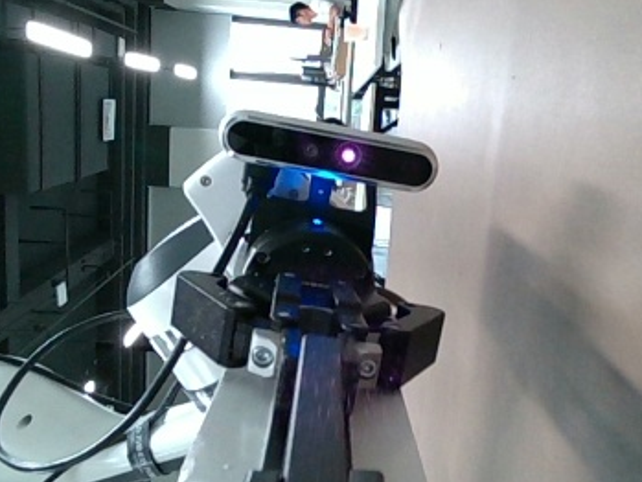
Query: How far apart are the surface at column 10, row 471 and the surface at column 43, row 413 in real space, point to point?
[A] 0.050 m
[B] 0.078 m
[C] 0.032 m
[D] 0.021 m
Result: [A]
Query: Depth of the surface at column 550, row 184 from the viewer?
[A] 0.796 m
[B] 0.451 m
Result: [B]
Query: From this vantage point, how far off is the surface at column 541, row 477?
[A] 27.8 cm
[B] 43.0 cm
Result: [B]
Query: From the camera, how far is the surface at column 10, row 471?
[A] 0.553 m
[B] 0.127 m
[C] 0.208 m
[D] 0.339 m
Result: [A]
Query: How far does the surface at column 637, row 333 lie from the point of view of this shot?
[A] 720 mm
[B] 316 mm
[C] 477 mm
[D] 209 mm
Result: [B]
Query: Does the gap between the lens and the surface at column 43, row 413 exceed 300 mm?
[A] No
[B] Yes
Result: [B]
